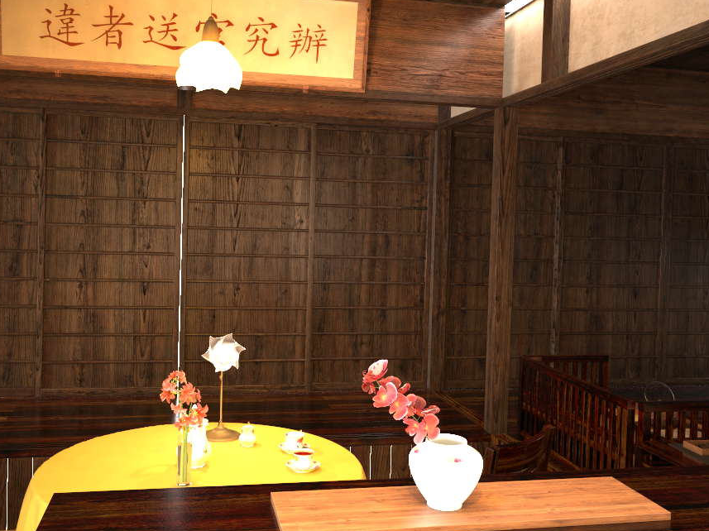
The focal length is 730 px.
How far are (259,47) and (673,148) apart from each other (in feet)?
12.2

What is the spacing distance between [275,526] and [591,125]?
4.90 metres

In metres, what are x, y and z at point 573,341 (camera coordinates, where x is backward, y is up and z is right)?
(-5.96, -0.61, 1.76)

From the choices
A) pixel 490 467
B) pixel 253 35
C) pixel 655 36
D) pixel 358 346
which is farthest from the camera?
pixel 358 346

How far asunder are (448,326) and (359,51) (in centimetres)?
243

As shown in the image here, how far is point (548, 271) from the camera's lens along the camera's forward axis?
592cm

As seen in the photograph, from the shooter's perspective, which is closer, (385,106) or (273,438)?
(273,438)

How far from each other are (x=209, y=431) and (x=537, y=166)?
3.57 m

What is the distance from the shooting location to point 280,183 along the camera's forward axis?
17.6 ft

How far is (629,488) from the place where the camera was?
2088 mm

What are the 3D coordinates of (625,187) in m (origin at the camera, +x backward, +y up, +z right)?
(-5.98, 0.63, 2.20)

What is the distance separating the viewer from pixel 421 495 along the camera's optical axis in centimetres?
198

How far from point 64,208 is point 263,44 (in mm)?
1978

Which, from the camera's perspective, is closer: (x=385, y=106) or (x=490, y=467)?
(x=490, y=467)

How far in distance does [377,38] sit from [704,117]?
10.8 feet

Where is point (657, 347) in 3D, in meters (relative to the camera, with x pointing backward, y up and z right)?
(-6.12, -0.67, 2.48)

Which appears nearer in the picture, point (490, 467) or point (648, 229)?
point (490, 467)

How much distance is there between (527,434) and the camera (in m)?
4.34

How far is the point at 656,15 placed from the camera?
10.3 ft

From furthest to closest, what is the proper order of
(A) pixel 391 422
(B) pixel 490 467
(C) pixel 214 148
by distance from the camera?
1. (C) pixel 214 148
2. (A) pixel 391 422
3. (B) pixel 490 467

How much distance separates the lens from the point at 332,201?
18.0 ft

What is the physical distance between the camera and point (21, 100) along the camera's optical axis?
4892 millimetres

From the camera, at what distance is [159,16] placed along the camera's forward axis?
3898 mm
